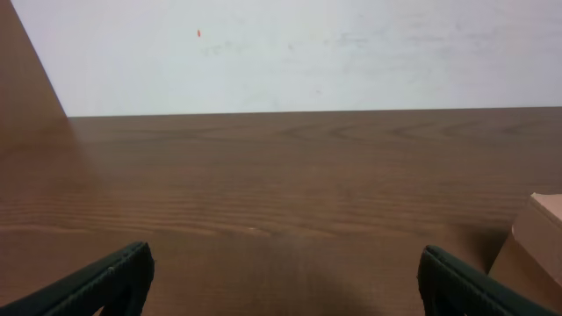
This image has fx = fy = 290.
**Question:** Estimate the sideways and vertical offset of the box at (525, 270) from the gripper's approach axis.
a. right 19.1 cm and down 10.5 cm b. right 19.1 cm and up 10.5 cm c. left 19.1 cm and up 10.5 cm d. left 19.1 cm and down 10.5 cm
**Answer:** a

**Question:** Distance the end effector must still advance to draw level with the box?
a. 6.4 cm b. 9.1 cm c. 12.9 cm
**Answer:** b

